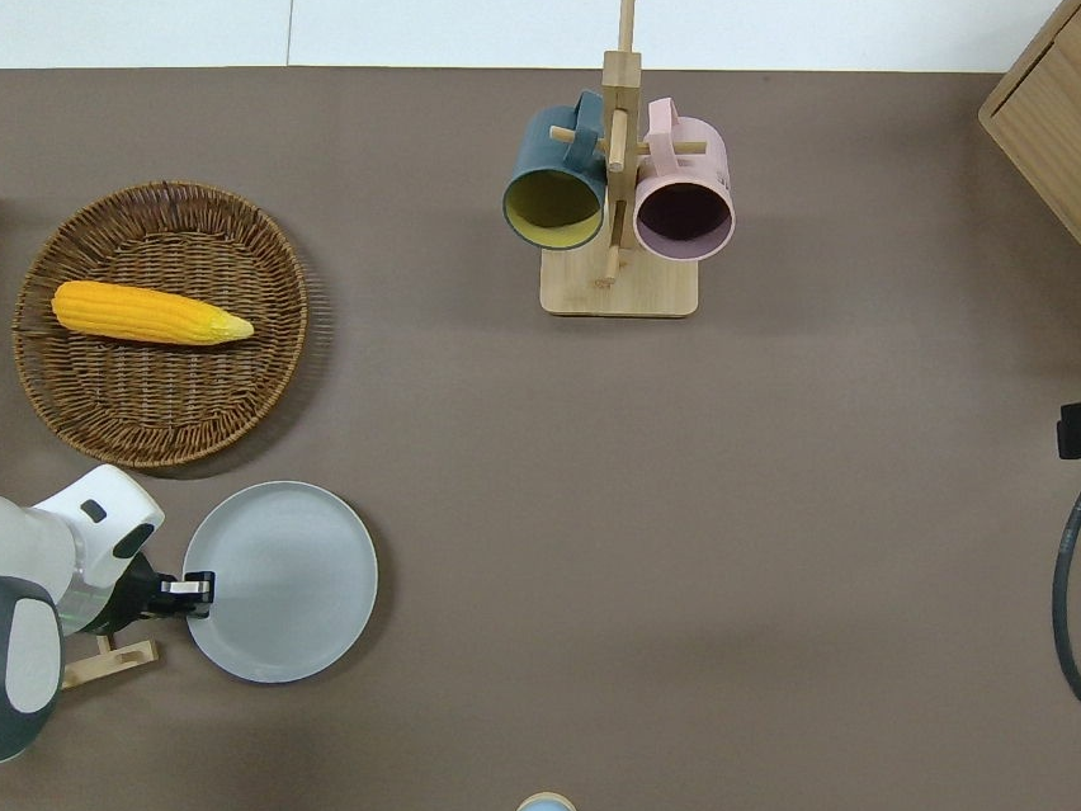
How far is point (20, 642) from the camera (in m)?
0.535
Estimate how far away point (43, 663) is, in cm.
55.1
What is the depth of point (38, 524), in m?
0.602
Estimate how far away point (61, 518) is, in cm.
63.0
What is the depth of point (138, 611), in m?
0.699
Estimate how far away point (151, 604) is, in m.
0.734
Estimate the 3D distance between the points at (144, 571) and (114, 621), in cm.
4.2
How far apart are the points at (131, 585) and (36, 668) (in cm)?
14.4
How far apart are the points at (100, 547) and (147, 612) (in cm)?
12.1
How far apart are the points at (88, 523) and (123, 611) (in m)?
0.086
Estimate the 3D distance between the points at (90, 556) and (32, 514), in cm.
4.7
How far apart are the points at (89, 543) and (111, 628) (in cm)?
9.5
